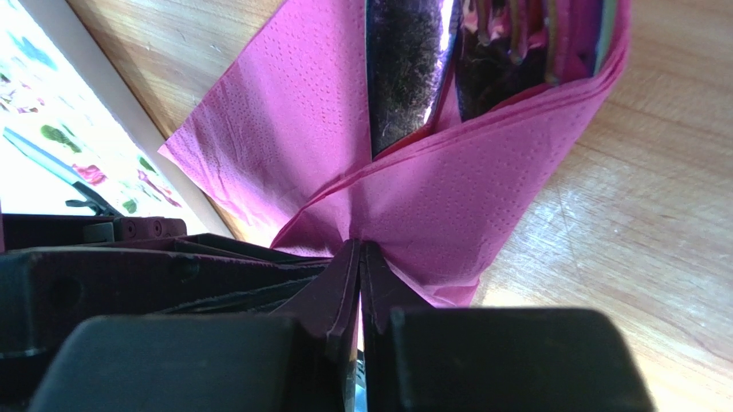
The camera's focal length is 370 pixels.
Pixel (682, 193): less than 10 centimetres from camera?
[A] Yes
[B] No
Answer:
[A] Yes
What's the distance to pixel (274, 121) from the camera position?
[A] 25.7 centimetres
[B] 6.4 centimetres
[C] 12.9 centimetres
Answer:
[C] 12.9 centimetres
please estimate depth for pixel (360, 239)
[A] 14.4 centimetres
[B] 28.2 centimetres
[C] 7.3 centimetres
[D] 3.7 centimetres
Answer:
[A] 14.4 centimetres
